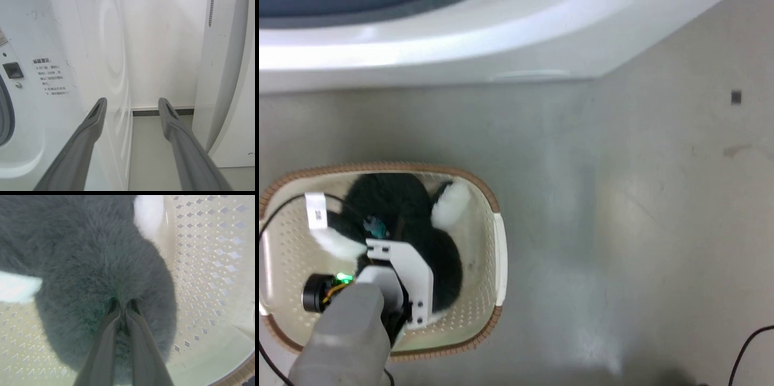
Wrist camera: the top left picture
(1) Work out how far the washing machine at 48,39 is from the camera's viewpoint.
Solution: About 13.6 cm.
(2) Work out how far the spot at 141,80 is from the camera's viewpoint.
Solution: About 69.7 cm.
(3) Work out how far the spot at 87,26 is from the camera's viewpoint.
Solution: About 18.7 cm.
(4) Work out how far the spot at 6,149 is from the camera's viewpoint.
Solution: About 28.2 cm.
(5) Work out how far the spot at 104,39 is from the camera's viewpoint.
Solution: About 27.0 cm.
(6) Work out how far the spot at 178,55 is from the camera's viewpoint.
Solution: About 62.1 cm.
(7) Can you tell how far the spot at 213,156 is from the camera?
Solution: About 44.6 cm.
